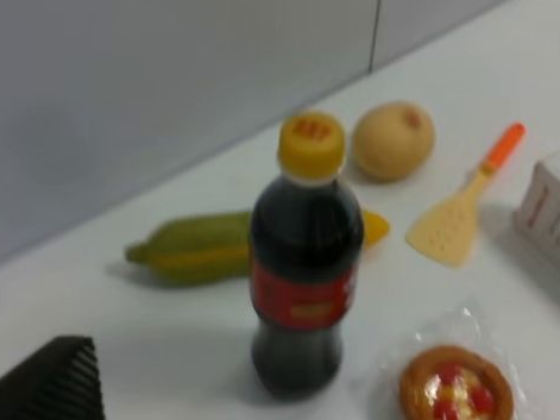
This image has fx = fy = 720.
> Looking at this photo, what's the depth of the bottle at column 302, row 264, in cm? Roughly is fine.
35 cm
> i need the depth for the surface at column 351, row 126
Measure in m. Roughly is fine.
0.62 m
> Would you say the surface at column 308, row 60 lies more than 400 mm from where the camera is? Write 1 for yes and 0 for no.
1
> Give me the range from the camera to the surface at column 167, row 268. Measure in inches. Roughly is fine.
19 in
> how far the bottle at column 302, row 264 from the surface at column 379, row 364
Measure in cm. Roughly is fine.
15 cm
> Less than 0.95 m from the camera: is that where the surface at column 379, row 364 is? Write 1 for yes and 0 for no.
1
